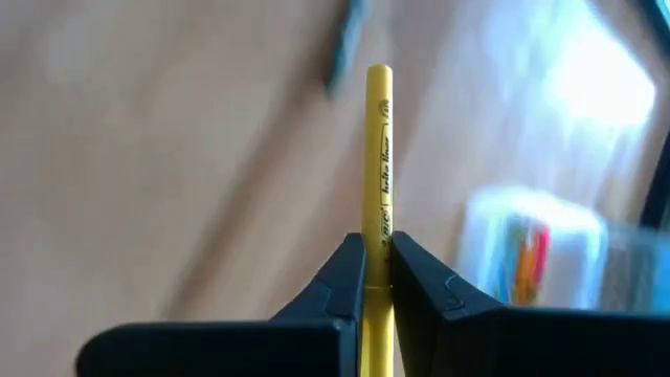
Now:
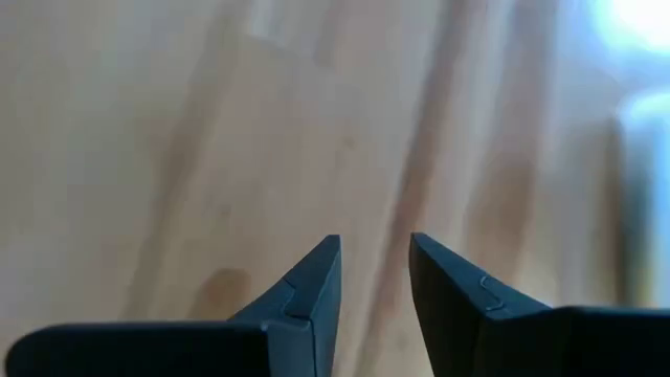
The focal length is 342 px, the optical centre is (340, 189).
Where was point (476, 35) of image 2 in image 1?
[321, 102]
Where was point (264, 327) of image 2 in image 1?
on the gripper
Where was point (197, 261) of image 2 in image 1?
out of view
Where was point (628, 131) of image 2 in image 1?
[477, 217]
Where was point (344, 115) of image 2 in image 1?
[128, 168]
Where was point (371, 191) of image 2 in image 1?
[146, 251]
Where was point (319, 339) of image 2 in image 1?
on the gripper
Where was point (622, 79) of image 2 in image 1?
[482, 166]
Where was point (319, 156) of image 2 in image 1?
[83, 208]
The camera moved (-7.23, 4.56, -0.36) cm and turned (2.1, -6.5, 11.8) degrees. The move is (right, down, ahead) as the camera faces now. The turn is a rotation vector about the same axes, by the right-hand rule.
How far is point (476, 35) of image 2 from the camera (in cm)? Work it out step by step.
Match in image 1: (321, 102)
Lens distortion: small
Corrected for the turn = (321, 102) rotated by (-2.1, 6.5, -11.8) degrees = (344, 117)
Shift in x = 344 - 476 = -132 px
Pixels from centre = 344 - 340 = 4 px
Depth = (focal length * move right - pixels from centre * move ahead) / shift = (342 * (-7.23) - 4 * (-0.36)) / (-132) = (-2472.66 - (-1.44)) / (-132) = -2471.22 / (-132) = 18.7 cm
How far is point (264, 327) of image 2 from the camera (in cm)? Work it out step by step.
Match in image 1: it moves with the camera, so can't triangulate
Depth by eye ~ 3.6 cm
